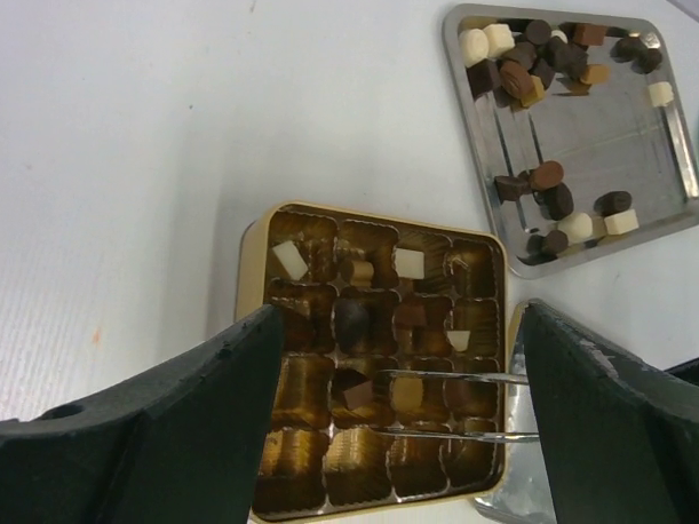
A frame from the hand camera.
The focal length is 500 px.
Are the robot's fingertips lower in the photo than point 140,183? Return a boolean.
True.

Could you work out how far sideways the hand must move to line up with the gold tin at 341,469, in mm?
Should be 40 mm to the left.

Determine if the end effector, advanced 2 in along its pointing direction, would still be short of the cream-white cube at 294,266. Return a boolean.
True

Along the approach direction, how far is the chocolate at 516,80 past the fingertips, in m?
Estimated 0.327 m.

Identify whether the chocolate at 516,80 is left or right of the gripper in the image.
Right!

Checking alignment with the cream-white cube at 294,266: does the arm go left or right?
I'd say left.

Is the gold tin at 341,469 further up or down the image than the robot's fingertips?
The gold tin at 341,469 is further down in the image.

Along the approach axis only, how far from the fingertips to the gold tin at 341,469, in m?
About 0.011 m, forward only.

